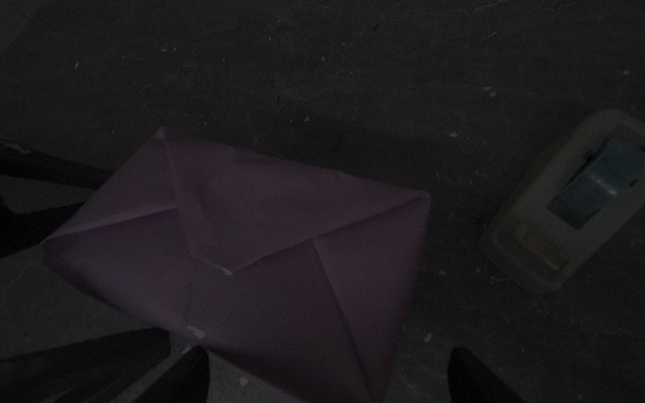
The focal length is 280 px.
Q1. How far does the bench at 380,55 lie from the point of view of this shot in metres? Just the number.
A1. 0.287

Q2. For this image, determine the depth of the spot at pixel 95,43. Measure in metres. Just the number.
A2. 0.386

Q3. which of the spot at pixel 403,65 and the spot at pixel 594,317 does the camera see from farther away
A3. spot at pixel 403,65

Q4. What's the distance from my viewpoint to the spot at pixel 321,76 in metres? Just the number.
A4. 0.294

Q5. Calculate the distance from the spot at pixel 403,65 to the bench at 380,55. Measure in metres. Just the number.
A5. 0.027

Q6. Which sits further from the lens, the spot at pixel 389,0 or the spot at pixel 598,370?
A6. spot at pixel 389,0

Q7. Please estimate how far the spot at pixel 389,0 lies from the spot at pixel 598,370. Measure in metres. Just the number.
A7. 0.350

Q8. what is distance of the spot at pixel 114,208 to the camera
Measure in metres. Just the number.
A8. 0.116

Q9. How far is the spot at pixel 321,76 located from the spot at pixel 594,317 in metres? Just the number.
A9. 0.291

